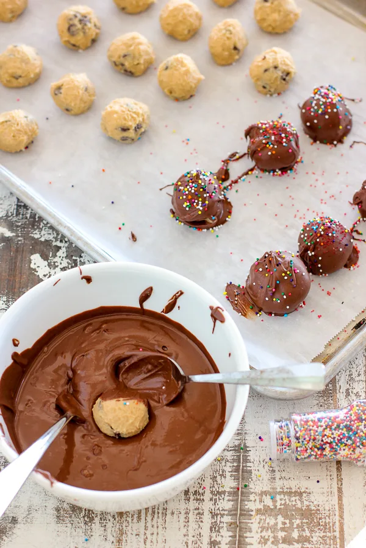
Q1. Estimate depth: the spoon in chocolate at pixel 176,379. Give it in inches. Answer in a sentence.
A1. Seen from the camera, the spoon in chocolate at pixel 176,379 lies at a depth of 21.1 inches.

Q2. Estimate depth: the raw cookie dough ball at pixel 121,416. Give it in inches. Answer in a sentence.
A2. Seen from the camera, the raw cookie dough ball at pixel 121,416 lies at a depth of 20.1 inches.

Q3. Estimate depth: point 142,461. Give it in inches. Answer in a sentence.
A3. Seen from the camera, point 142,461 lies at a depth of 20.2 inches.

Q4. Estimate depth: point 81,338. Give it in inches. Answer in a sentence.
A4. Seen from the camera, point 81,338 lies at a depth of 22.0 inches.

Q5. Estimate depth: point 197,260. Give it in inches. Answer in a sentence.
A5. Seen from the camera, point 197,260 lies at a depth of 26.8 inches.

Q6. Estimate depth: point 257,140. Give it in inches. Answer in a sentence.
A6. Seen from the camera, point 257,140 lies at a depth of 27.9 inches.

